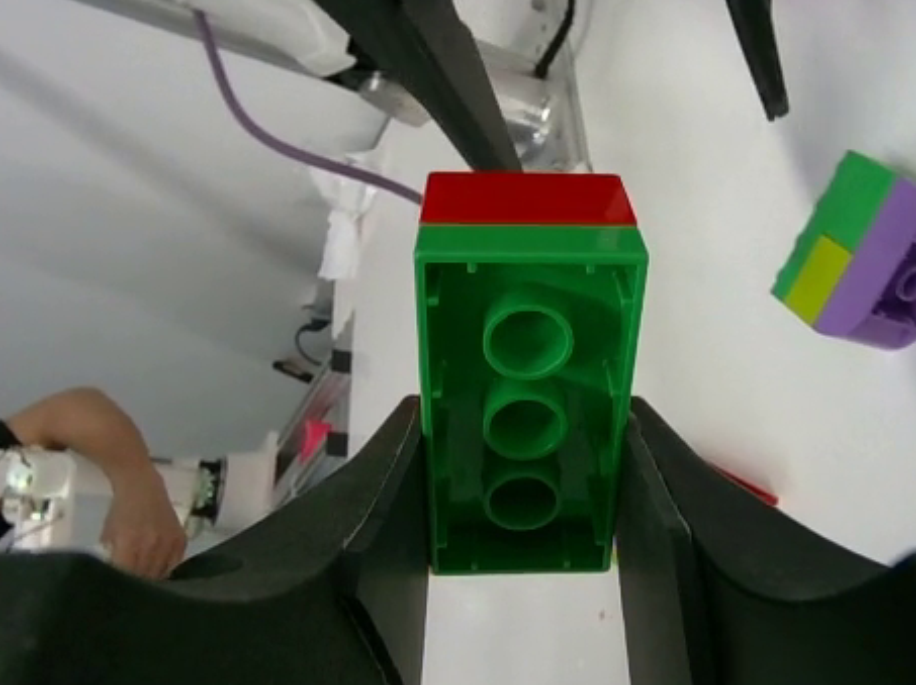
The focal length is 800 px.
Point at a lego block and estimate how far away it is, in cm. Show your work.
Location: (526, 310)
Edges: (423, 399), (627, 399)
Span in the image = 627 - 423 = 204 px
True span ~ 3.0 cm
Depth = focal length * true span / span in the image = 800 * 3.0 / 204 = 11.8 cm
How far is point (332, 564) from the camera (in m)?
0.075
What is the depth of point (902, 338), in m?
0.290
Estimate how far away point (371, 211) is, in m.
1.027
